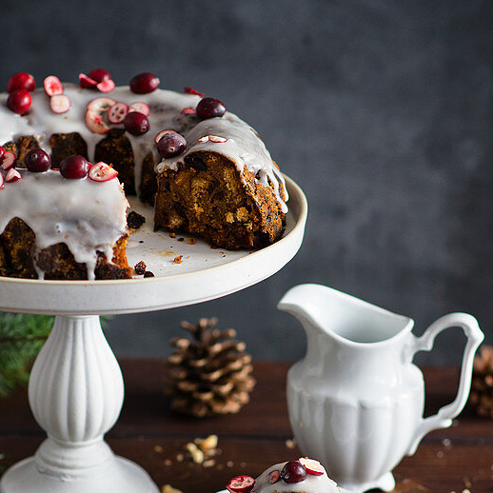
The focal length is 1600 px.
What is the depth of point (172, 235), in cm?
104.2
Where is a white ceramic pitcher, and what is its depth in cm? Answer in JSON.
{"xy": [364, 385], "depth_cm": 105.1}
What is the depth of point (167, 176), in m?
1.026
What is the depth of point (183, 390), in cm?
120.7
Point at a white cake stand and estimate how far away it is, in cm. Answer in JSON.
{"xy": [85, 366], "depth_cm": 103.7}
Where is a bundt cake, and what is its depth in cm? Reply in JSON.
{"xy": [73, 177], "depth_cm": 95.5}
